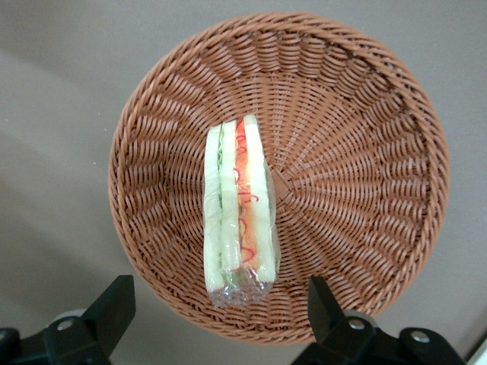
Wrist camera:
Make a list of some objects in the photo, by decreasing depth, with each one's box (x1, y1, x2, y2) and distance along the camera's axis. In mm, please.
- brown wicker basket: [109, 13, 449, 344]; 283 mm
- wrapped sandwich: [203, 115, 280, 306]; 198 mm

